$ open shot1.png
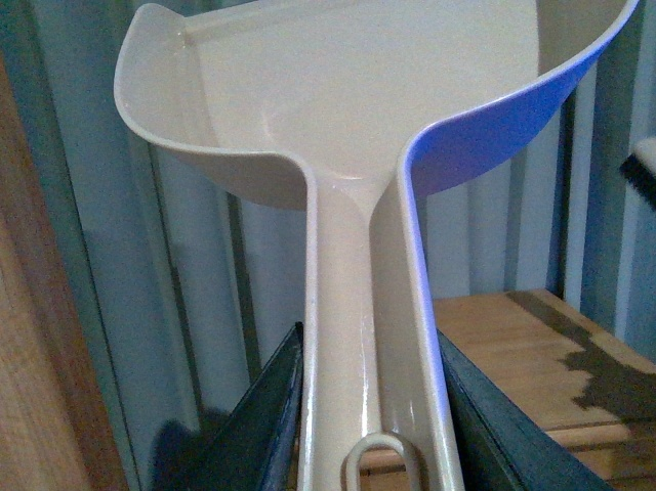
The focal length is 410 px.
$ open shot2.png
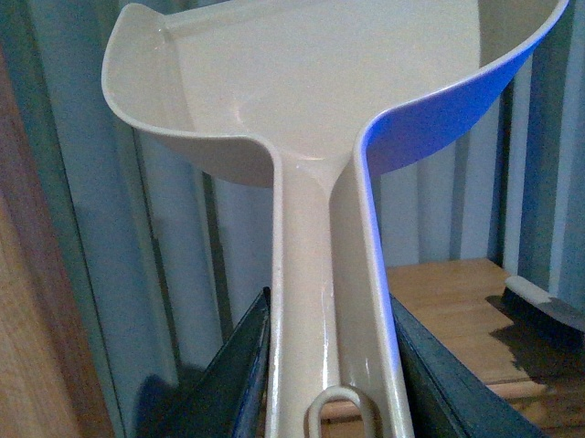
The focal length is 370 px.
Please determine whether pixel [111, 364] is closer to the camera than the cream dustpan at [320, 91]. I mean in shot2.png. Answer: no
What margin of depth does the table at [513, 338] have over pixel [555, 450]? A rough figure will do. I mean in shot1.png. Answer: Around 63 centimetres deeper.
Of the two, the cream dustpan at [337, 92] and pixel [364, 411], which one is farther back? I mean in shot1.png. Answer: The cream dustpan at [337, 92] is the farther one.
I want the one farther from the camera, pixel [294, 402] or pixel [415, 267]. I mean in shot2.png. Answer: Pixel [415, 267] is further.
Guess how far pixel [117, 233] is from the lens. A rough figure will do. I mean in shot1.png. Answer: Approximately 75 centimetres.
